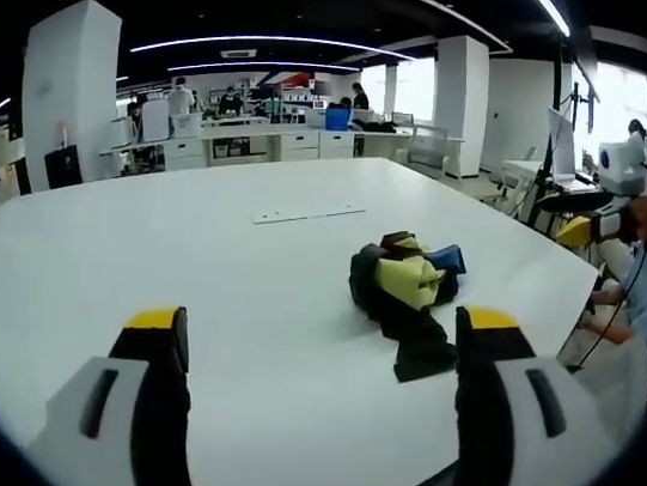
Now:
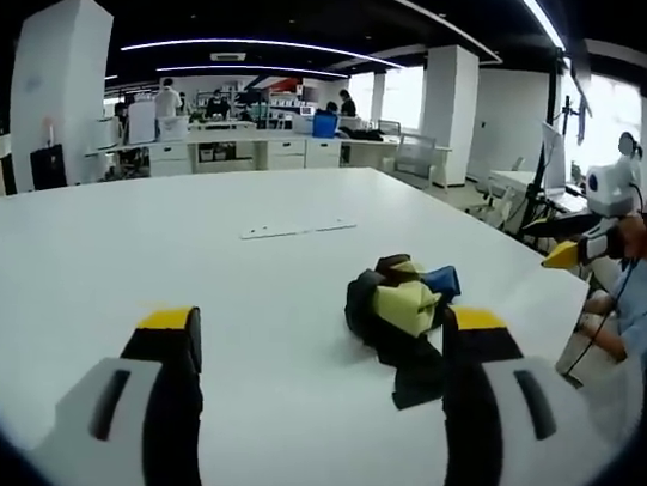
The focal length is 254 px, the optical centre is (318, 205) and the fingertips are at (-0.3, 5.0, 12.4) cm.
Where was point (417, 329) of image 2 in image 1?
[420, 303]
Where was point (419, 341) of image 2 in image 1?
[421, 315]
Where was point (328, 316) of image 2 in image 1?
[333, 293]
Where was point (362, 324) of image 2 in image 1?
[367, 298]
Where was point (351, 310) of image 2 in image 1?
[355, 284]
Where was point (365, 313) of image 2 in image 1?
[368, 285]
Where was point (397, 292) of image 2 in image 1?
[399, 265]
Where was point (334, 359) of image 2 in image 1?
[338, 333]
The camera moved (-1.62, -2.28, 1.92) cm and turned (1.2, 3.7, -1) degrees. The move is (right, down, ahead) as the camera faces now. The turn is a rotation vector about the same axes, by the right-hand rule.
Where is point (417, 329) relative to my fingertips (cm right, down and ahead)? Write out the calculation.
Match in image 1: (420, 303)
Lens distortion: too large to triangulate
Estimated depth: about 27.3 cm
Right of the camera: about 12.5 cm
Down from the camera: about 15.5 cm
From the fingertips = (right, down, depth) - fingertips = (12.5, 15.5, 27.3) - (-0.3, 5.0, 12.4) = (12.8, 10.5, 14.9) cm
Would the fingertips close on that exact spot? no
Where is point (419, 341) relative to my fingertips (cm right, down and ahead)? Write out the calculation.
Match in image 1: (421, 315)
Lens distortion: too large to triangulate
Estimated depth: about 29.6 cm
Right of the camera: about 14.0 cm
Down from the camera: about 18.9 cm
From the fingertips = (right, down, depth) - fingertips = (14.0, 18.9, 29.6) - (-0.3, 5.0, 12.4) = (14.3, 13.9, 17.2) cm
Would the fingertips close on that exact spot? no
